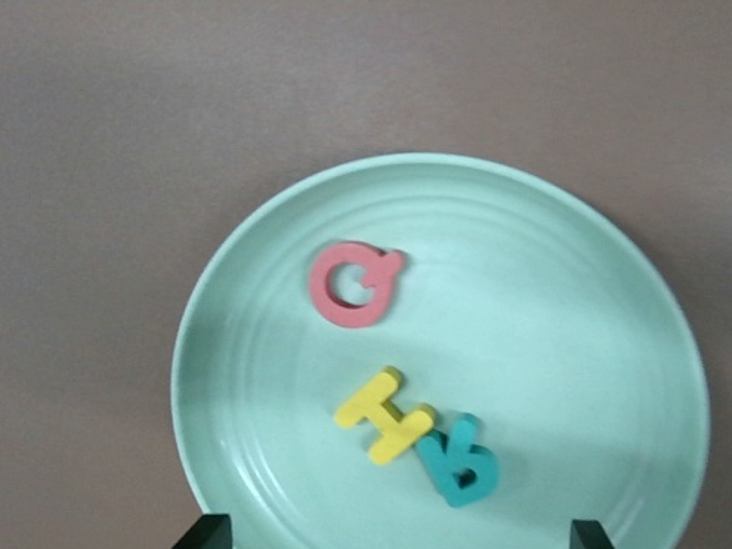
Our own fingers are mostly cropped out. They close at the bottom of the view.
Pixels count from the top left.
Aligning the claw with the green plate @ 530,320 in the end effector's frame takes 0.04 meters right and 0.06 meters up.
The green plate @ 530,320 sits 0.09 meters from the gripper's fingertips.
